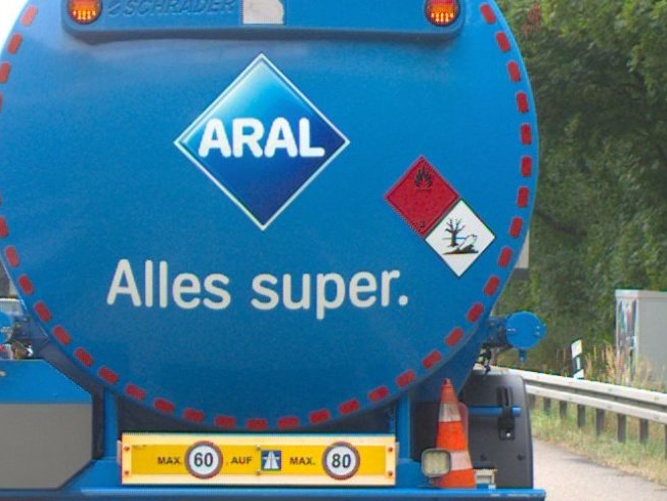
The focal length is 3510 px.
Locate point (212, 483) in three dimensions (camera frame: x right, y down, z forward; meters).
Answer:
(-0.57, 1.08, 16.37)

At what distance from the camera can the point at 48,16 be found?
14.2m

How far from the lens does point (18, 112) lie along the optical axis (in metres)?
16.6

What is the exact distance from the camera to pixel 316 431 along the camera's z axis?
14151 mm

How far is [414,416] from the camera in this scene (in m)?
14.2

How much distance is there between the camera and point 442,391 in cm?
1424

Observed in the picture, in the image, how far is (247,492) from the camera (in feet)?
45.1

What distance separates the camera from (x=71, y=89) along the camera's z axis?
1410 cm

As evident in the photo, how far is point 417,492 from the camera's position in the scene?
13.8 m

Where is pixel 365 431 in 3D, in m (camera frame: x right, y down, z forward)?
(0.13, 0.72, 14.15)

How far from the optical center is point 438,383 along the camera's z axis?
1417cm
